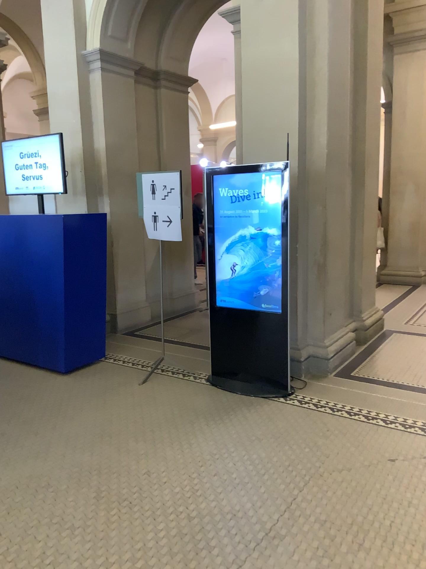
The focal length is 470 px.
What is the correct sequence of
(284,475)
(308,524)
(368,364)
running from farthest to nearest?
1. (368,364)
2. (284,475)
3. (308,524)

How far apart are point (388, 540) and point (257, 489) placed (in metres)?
0.69

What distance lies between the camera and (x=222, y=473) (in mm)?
2707

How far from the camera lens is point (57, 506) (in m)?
2.44

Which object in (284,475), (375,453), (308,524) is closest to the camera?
(308,524)

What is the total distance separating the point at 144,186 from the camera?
160 inches

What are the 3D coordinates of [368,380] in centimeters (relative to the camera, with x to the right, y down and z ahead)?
(131, 83, 403)

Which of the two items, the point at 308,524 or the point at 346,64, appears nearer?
the point at 308,524

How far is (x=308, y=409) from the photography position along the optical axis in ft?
11.5

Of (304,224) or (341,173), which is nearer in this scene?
(304,224)

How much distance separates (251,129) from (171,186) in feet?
2.86

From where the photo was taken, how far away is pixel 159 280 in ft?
13.9

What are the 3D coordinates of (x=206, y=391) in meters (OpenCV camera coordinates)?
(-0.06, 0.90, 3.91)

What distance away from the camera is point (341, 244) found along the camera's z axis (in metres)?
4.59

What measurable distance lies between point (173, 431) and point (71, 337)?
1.64 m

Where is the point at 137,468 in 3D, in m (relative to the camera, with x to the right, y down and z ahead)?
(-0.45, 1.09, 2.77)

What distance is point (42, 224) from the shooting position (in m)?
4.17

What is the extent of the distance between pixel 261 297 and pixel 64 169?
2.27 metres

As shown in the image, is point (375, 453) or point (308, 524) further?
point (375, 453)

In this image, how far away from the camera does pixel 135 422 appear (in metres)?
3.37

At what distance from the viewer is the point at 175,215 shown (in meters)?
4.12

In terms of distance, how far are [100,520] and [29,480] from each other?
601 mm

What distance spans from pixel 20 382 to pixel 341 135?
3.63 metres
